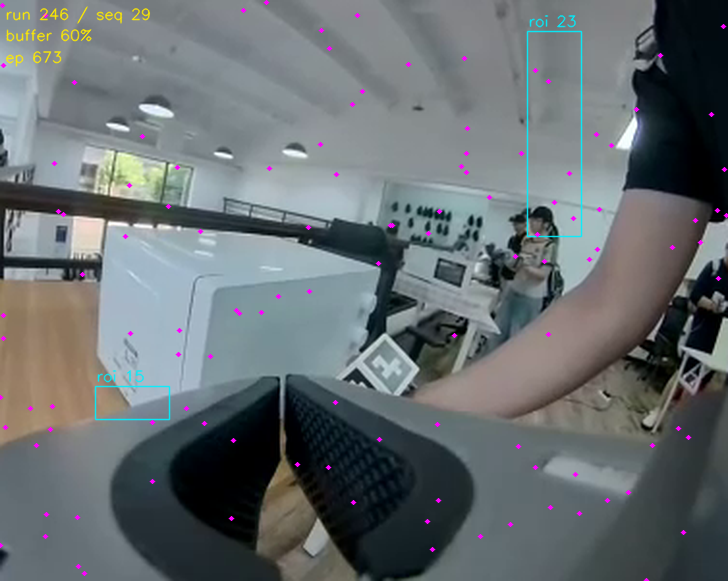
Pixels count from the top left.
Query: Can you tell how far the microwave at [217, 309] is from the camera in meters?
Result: 0.26
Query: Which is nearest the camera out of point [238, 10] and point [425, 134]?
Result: point [238, 10]
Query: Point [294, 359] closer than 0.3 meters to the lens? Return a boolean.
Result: false
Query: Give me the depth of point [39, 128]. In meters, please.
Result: 2.76
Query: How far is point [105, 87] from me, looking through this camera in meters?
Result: 3.40
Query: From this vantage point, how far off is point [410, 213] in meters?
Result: 5.20
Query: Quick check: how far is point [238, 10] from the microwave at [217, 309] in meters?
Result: 4.12
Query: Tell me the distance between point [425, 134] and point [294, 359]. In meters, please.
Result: 5.32
